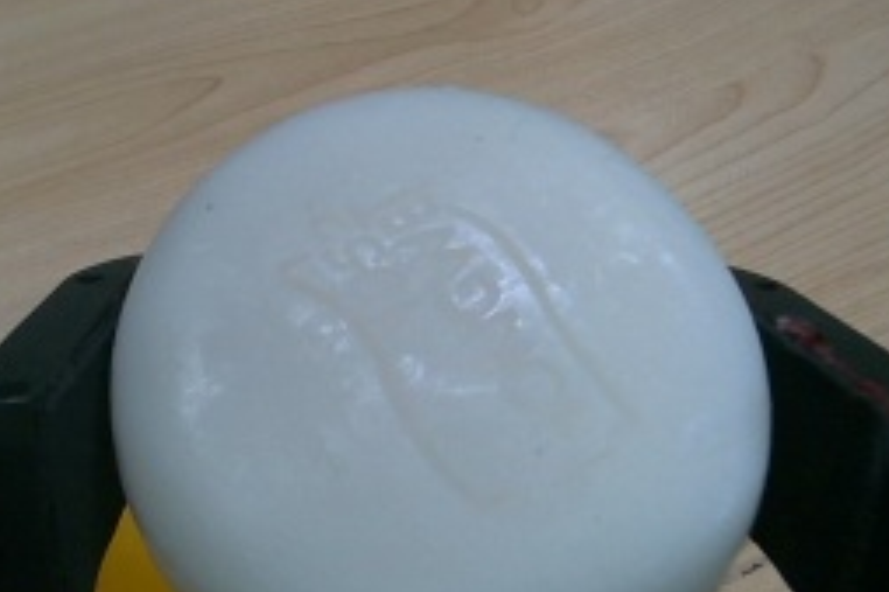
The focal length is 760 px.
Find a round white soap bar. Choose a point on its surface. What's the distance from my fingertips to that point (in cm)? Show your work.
Where the fingertips would meet: pixel (408, 306), depth ≈ 11.2 cm
Round white soap bar: pixel (439, 383), depth ≈ 6.7 cm
Forward = object depth − fingertip depth = 6.7 − 11.2 = -4.5 cm
Right of the fingertips ≈ -0.2 cm
Down from the fingertips ≈ 0.4 cm
Straight-line distance = √(forward² + right² + down²) = √((-4.5)² + (-0.2)² + 0.4²) = 4.5 cm
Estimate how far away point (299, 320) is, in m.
0.069
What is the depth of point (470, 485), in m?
0.064
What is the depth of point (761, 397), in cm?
7.0
